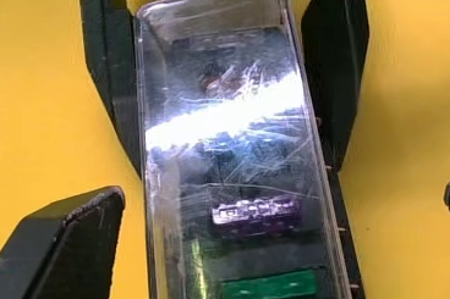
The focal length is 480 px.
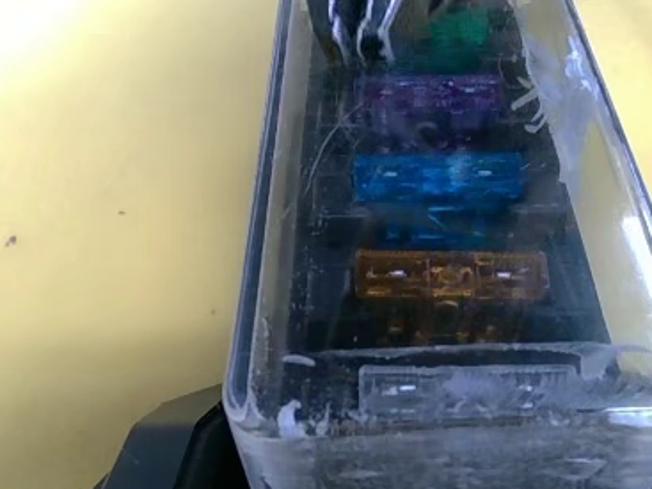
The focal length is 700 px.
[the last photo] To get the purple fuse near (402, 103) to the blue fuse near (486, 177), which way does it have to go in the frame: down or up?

Down

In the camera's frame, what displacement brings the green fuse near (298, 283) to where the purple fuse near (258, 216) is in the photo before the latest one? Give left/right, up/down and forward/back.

Left 0.009m, up 0.015m, forward 0.006m

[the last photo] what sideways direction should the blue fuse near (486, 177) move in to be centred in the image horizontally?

Left

